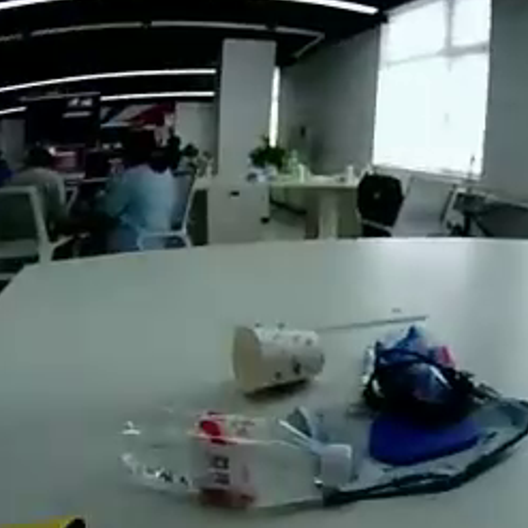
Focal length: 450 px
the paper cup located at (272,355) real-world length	3.7 in.
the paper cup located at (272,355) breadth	2.3 in.
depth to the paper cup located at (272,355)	17.3 in.
